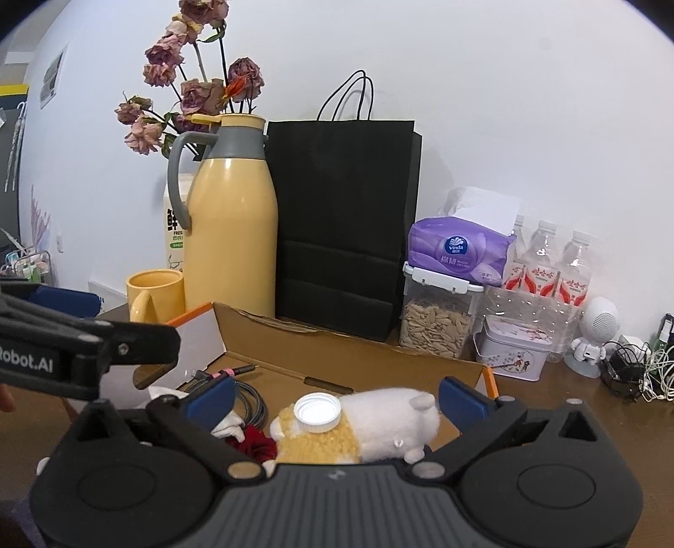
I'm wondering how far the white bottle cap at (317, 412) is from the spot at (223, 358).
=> About 0.228 metres.
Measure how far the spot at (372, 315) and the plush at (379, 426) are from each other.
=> Straight line: 0.284 metres.
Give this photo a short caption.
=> Robot gripper facing a cluttered tabletop
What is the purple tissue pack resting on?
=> It is resting on a clear plastic container with a white lid.
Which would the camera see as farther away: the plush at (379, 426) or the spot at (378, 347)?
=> The spot at (378, 347) is further away.
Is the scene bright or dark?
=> Bright
